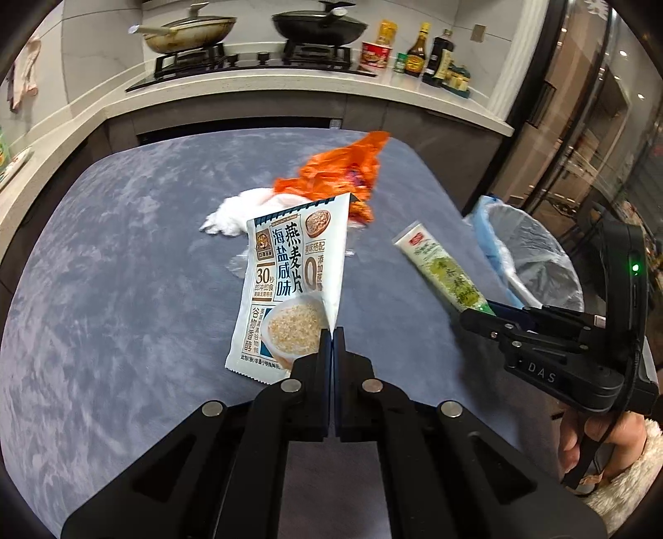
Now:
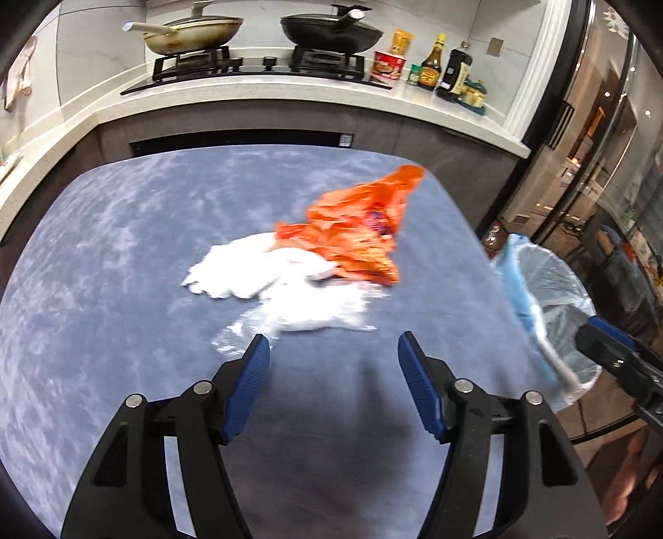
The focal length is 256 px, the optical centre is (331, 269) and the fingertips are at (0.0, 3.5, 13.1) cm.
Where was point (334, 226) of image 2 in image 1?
[318, 175]
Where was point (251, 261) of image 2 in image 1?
[256, 207]
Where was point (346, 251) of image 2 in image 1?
[328, 195]
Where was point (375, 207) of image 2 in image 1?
[352, 166]
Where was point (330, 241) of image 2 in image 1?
[316, 188]
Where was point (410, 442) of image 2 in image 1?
[387, 343]
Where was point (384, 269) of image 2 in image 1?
[359, 209]
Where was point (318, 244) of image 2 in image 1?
[306, 191]
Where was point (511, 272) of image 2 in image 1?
[479, 223]
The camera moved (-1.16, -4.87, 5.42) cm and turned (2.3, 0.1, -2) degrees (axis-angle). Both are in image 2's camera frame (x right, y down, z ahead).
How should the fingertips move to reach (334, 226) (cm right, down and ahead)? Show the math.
Same point in image 1: (318, 175)
Lens distortion: too large to triangulate
Estimated depth ~ 18.3 cm
Right of the camera = (x - centre x) * depth / focal length = (334 - 331) * 18.3 / 256 = 0.2 cm
Down from the camera = (y - centre y) * depth / focal length = (226 - 269) * 18.3 / 256 = -3.1 cm
From the fingertips = (right, down, depth) - fingertips = (0.2, -3.1, 18.3) - (0.0, 3.5, 13.1) = (0.2, -6.6, 5.2) cm
Is that point where the fingertips would close? no
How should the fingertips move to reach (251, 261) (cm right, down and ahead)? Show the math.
Same point in image 1: (256, 207)
Lens distortion: too large to triangulate
Estimated depth ~ 18.1 cm
Right of the camera ~ -5.9 cm
Down from the camera ~ -0.6 cm
From the fingertips = (right, down, depth) - fingertips = (-5.9, -0.6, 18.1) - (0.0, 3.5, 13.1) = (-5.9, -4.1, 5.0) cm
Is that point where the fingertips would close? no
